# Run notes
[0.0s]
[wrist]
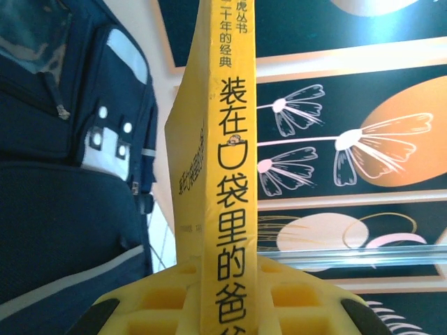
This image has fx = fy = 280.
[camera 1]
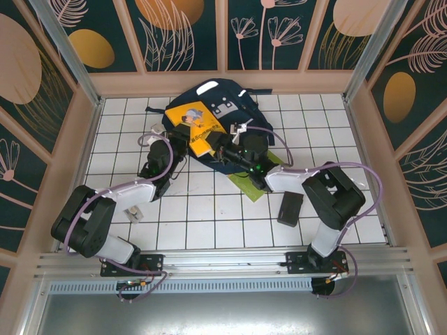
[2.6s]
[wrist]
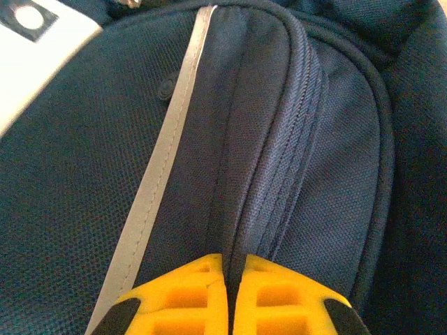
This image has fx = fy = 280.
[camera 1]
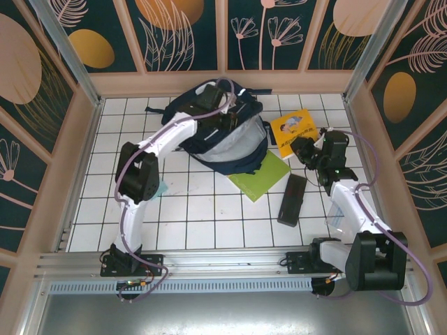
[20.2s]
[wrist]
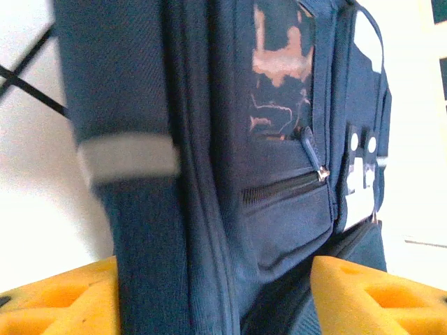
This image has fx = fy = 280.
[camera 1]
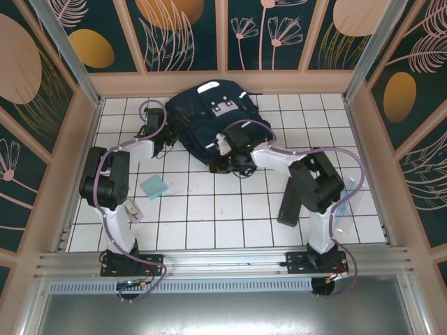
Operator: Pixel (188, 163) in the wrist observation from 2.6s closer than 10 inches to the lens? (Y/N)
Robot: Y
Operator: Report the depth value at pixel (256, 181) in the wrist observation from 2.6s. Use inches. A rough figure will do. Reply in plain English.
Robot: Maybe 3 inches.
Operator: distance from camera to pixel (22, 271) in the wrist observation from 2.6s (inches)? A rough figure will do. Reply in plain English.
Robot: 4 inches.
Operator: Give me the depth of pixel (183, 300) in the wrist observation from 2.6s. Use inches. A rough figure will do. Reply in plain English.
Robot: Its depth is about 3 inches.
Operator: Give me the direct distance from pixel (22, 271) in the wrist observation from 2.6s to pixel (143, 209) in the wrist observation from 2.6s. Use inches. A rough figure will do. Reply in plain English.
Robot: It's about 2 inches.
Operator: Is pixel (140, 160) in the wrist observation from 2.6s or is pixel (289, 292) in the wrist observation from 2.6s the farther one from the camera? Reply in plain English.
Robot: Pixel (140, 160) in the wrist observation from 2.6s sits farther back.
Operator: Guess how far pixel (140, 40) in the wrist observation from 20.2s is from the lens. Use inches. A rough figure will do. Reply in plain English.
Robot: Roughly 3 inches.
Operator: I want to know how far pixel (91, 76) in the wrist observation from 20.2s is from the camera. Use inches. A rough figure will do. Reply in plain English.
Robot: Approximately 3 inches.
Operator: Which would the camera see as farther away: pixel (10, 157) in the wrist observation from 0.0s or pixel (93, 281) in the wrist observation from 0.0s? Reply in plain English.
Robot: pixel (93, 281) in the wrist observation from 0.0s
